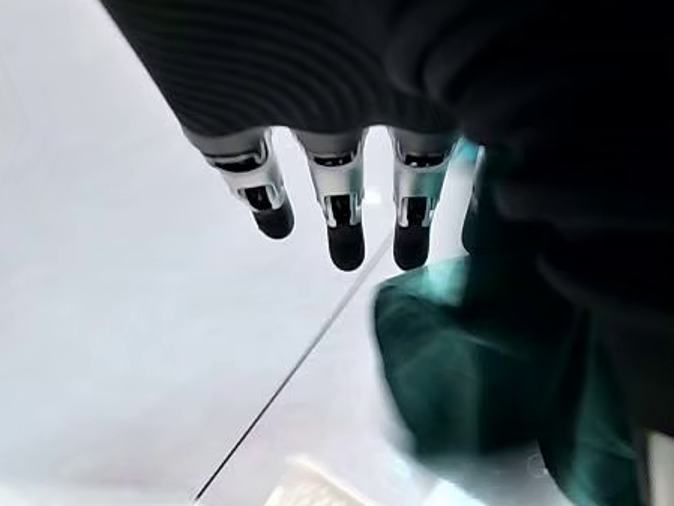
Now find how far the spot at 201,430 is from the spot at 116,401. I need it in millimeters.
103
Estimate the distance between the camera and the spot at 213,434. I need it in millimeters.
567
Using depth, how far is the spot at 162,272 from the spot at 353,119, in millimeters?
586
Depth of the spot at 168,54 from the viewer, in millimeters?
86
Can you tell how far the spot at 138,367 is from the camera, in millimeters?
587
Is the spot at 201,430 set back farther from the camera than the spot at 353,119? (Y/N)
Y
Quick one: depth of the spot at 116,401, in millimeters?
569
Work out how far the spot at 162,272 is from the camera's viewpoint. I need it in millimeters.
637
